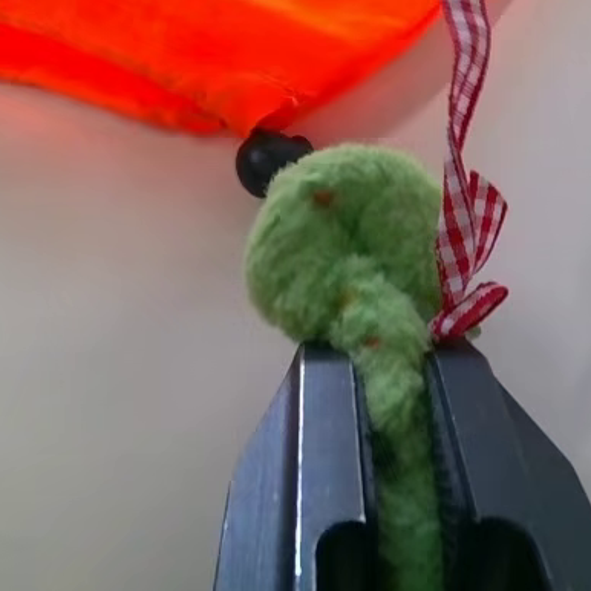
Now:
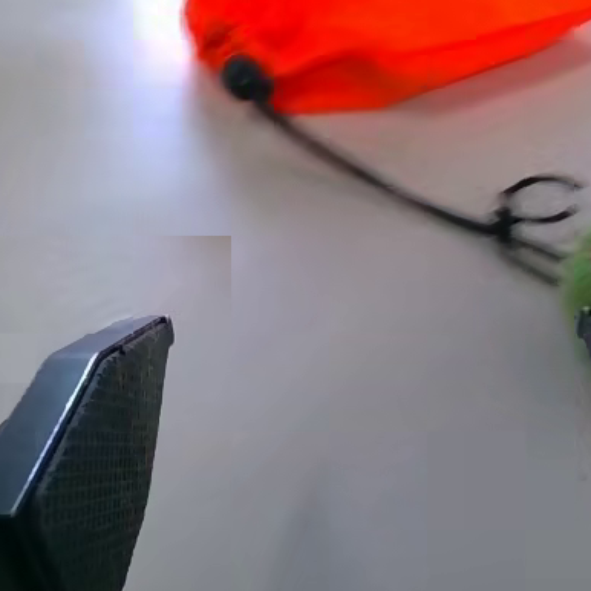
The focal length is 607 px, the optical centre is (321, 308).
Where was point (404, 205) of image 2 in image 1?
hidden
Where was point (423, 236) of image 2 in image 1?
hidden
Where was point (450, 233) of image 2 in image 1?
hidden
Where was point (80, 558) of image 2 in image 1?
on the gripper
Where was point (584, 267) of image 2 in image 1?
moved
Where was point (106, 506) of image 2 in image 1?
on the gripper
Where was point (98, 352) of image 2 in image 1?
on the gripper
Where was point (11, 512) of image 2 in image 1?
on the gripper
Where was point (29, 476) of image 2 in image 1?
on the gripper
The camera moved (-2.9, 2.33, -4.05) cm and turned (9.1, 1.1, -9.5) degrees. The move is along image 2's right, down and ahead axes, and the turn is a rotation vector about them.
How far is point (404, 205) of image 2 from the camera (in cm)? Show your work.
Same point in image 1: hidden, so can't triangulate
Estimated depth ≈ 20.8 cm
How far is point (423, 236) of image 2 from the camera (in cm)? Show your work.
Same point in image 1: hidden, so can't triangulate
Estimated depth ≈ 19.7 cm
